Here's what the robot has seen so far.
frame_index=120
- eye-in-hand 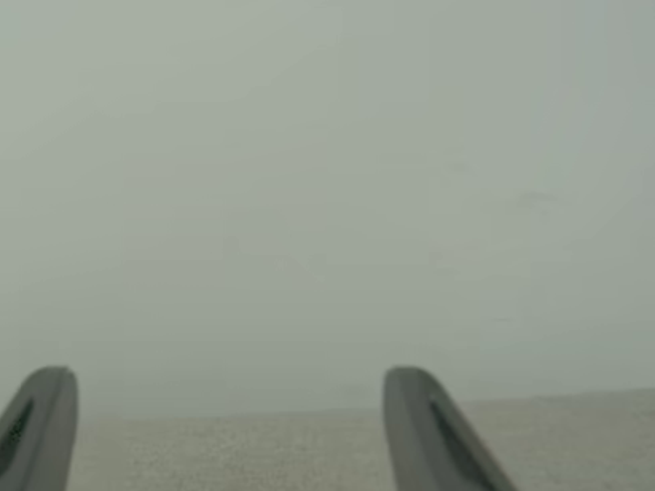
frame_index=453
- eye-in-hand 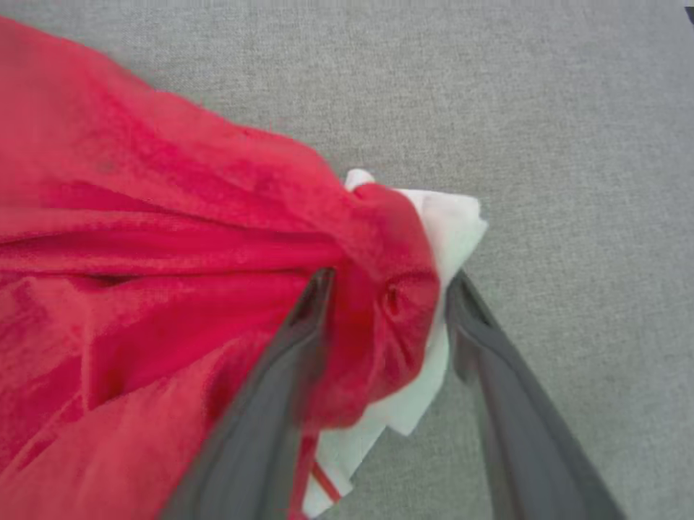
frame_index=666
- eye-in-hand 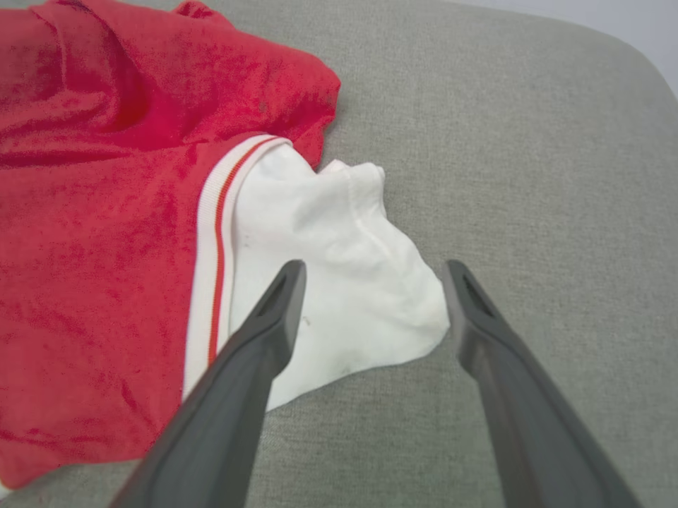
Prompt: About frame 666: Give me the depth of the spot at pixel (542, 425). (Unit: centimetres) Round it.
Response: 6 centimeters.

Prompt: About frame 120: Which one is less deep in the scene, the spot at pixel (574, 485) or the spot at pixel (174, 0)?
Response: The spot at pixel (574, 485).

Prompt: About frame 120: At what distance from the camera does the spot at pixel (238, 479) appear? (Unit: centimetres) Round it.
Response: 39 centimeters.

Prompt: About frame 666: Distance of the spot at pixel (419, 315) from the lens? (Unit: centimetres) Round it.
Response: 16 centimeters.

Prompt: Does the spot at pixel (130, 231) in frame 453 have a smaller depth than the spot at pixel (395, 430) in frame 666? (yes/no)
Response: Yes.

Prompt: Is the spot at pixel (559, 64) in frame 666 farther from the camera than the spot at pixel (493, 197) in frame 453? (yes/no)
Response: Yes.

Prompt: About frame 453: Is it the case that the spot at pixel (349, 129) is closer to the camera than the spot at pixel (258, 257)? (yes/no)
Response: No.

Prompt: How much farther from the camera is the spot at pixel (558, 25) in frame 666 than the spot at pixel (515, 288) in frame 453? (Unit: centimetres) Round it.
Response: 18 centimeters.

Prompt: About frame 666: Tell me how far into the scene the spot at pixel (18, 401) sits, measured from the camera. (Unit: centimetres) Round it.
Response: 15 centimeters.

